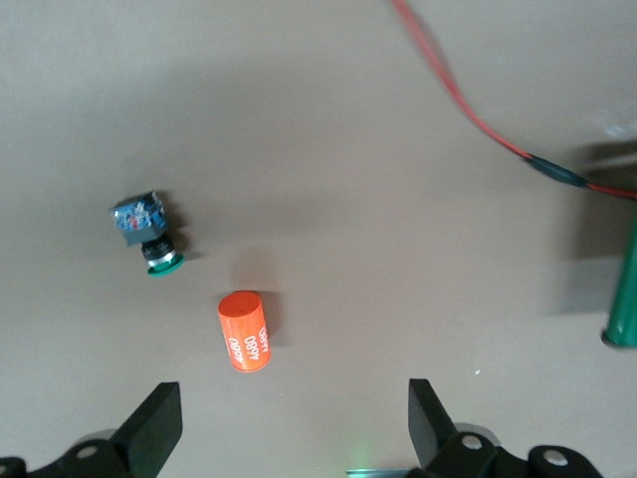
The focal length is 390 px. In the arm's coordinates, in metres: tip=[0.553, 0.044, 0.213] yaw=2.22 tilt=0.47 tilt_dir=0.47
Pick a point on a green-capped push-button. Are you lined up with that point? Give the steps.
Green-capped push-button: pixel (150, 236)
Spot straight below the gripper: (330, 183)
Error right in the image ≈ -0.168 m
Error up in the image ≈ -0.043 m
Image right, in the arm's axes = (cos(yaw), sin(yaw)) = (cos(2.22), sin(2.22)) = (-0.605, 0.797)
Image up, in the arm's axes = (-sin(yaw), cos(yaw)) = (-0.797, -0.605)
Move = error right × image right + error up × image up = -0.168 × (-0.605, 0.797) + (-0.043) × (-0.797, -0.605) = (0.136, -0.108) m
Goal = tip + move = (0.553, 0.044) + (0.136, -0.108) = (0.689, -0.064) m
Distance to move = √(0.136² + (-0.108)²) = 0.174 m
Lined up (within 0.02 m)? 0.174 ≥ 0.02, so no
